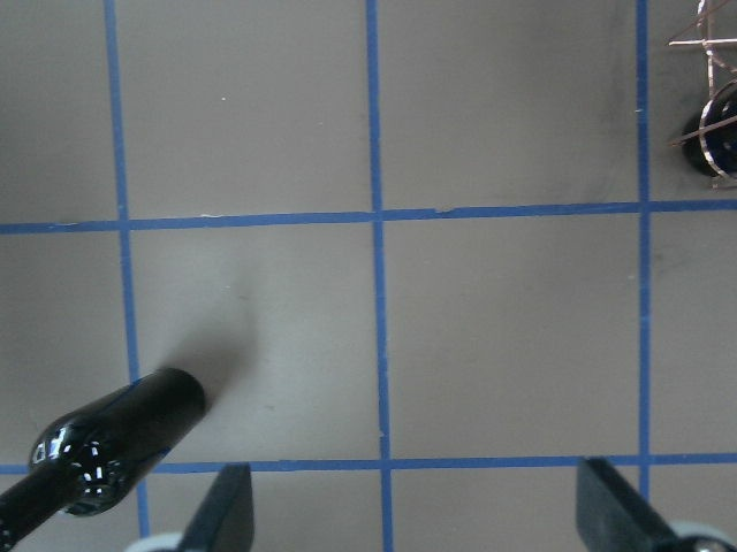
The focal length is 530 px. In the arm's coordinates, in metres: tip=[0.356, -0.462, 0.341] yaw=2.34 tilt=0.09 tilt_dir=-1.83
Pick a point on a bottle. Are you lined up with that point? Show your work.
Bottle: pixel (90, 457)
Where the gripper would land: (403, 332)
Gap right in the picture ≈ -0.206 m
Gap up in the picture ≈ -0.057 m
Picture right, in the arm's axes = (cos(yaw), sin(yaw)) = (cos(2.34), sin(2.34)) = (-0.696, 0.718)
Picture up, in the arm's axes = (-sin(yaw), cos(yaw)) = (-0.718, -0.696)
Move = gap right × picture right + gap up × picture up = -0.206 × (-0.696, 0.718) + (-0.057) × (-0.718, -0.696) = (0.184, -0.108) m
New position = tip + move = (0.356, -0.462) + (0.184, -0.108) = (0.540, -0.570) m
Distance to move = √(0.184² + (-0.108)²) = 0.213 m
Lined up (within 0.02 m)? 0.213 ≥ 0.02, so no
